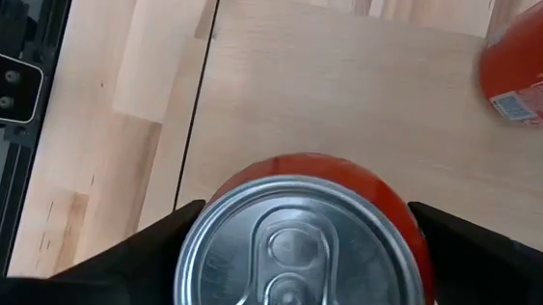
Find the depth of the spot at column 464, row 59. ~0.183 metres
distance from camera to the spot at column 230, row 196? ~0.079 metres
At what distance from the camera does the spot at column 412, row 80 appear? ~0.186 metres
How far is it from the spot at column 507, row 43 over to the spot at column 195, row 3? ~0.210 metres
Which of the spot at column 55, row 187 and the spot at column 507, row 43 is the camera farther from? the spot at column 55, row 187
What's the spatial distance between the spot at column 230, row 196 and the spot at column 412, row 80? ~0.154 metres
